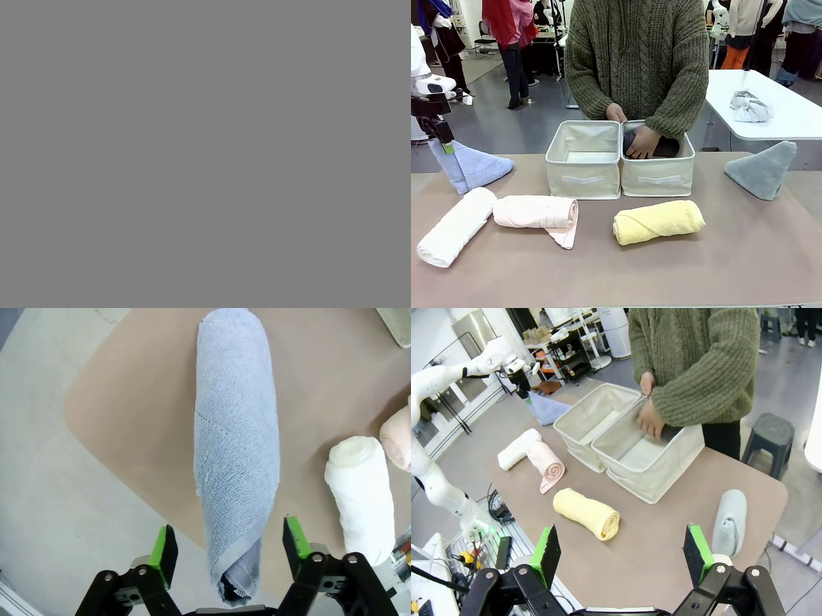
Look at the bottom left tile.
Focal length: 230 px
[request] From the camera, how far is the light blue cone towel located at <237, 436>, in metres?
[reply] ~0.140 metres.
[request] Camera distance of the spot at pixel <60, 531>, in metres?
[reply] ~1.463 metres.
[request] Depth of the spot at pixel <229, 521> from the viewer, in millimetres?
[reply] ~116 millimetres.
